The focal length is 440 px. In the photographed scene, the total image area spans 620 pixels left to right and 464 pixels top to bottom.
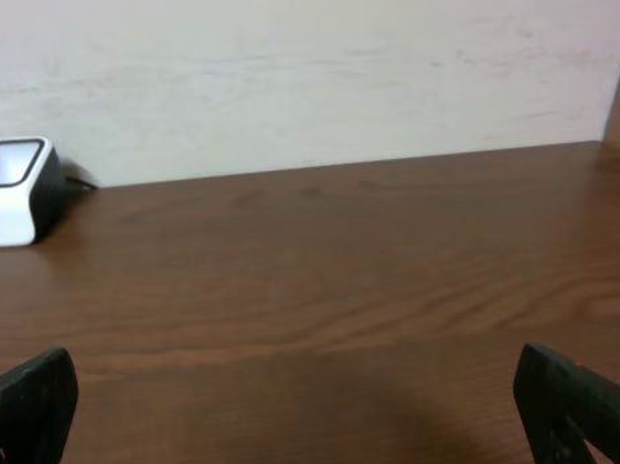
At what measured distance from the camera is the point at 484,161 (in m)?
0.610

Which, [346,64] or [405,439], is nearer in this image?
[405,439]

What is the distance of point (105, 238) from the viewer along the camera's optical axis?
46.8 centimetres

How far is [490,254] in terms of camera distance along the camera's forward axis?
1.380ft

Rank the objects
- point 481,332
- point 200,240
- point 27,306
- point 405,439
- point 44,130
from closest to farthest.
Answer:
point 405,439
point 481,332
point 27,306
point 200,240
point 44,130

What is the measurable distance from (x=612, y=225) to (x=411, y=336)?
0.279 meters

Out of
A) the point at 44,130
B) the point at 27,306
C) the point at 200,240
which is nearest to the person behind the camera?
the point at 27,306

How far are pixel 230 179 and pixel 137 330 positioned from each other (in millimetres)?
286

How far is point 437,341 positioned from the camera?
0.328 meters

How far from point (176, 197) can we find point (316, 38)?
0.853ft

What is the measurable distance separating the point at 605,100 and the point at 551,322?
432mm

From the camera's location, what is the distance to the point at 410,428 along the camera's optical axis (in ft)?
0.879

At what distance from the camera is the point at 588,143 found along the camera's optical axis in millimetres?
645

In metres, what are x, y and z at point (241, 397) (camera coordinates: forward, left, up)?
(0.290, 0.046, -0.111)

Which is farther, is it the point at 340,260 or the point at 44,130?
the point at 44,130

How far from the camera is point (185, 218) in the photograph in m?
0.501

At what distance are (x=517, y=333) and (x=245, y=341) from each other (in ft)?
0.674

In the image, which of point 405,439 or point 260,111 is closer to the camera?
point 405,439

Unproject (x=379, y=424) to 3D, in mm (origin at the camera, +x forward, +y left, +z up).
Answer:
(270, -43, -119)

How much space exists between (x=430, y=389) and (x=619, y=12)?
1.804 feet

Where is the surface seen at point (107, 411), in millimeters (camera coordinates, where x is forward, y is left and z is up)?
(282, 135, -119)

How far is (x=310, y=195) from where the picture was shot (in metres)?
0.537

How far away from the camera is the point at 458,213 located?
0.490 m
